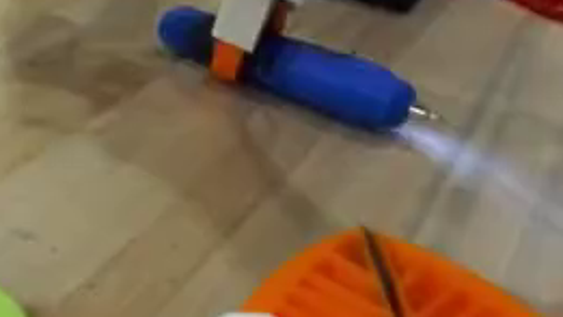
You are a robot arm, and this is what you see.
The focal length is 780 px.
dist the point at 124,279 to the point at 46,307 (cm) = 4.7
measured distance the point at 126,65 to the point at 26,195 (cm) = 19.2
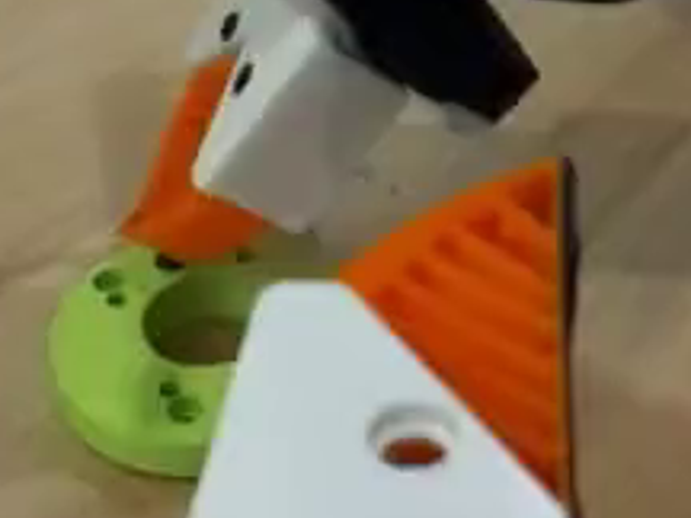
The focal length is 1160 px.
dist the point at 46,116 to the point at 523,71 (cm) = 23.1
measured distance the point at 59,55 to the point at 667,372 (cm) = 28.4
